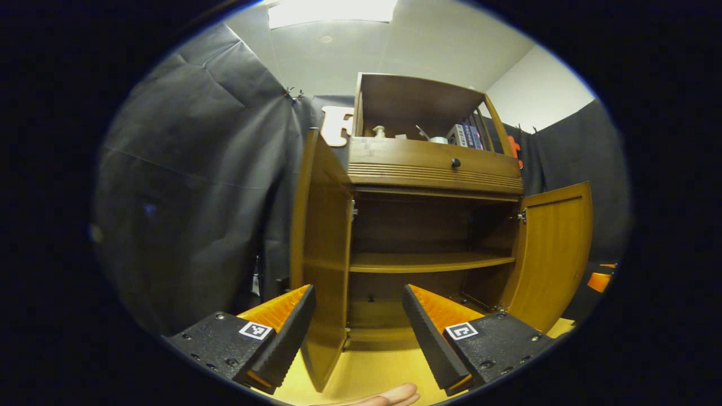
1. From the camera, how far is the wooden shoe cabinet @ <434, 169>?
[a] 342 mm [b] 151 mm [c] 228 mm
a
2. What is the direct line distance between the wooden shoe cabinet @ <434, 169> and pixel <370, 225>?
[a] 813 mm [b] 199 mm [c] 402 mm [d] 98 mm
c
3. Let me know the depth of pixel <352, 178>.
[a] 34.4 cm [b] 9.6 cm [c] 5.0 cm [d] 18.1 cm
a
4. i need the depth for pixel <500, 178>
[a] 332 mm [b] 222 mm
a
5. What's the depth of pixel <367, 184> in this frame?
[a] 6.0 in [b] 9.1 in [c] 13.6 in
c
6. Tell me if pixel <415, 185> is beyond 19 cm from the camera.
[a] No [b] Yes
b
